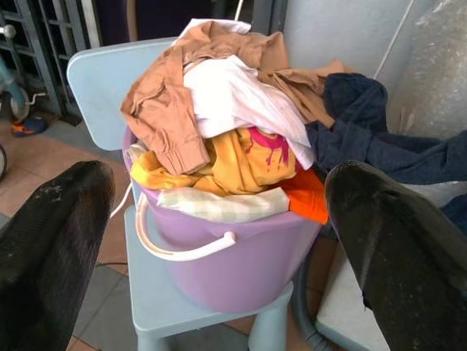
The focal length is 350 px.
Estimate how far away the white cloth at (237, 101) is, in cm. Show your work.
Actual span ≈ 14.1 cm
Opposite edges: (185, 85), (303, 122)
Apparent span = √((303 - 185)² + (122 - 85)²) = 124 px
Distance = focal length · actual span / apparent span = 350 · 14.1 / 124 = 39.8 cm
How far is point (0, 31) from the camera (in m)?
1.219
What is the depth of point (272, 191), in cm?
37.1
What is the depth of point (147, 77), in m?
0.471
